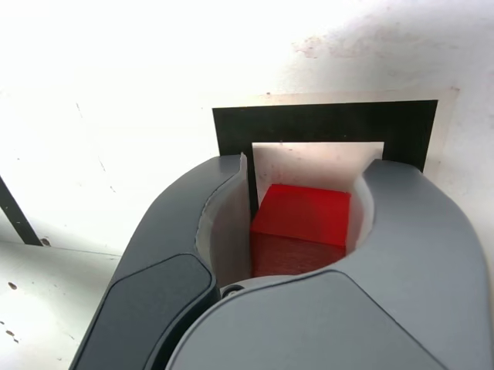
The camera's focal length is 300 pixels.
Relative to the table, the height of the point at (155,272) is 9.3 cm.
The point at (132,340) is 10.9 cm above the table.
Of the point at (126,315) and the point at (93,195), the point at (93,195) is lower.
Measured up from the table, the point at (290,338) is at 10.5 cm.
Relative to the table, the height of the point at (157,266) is 9.2 cm.
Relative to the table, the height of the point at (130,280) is 9.6 cm.
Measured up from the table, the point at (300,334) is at 10.4 cm.
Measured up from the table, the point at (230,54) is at 0.0 cm.
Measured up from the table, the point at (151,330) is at 10.7 cm.
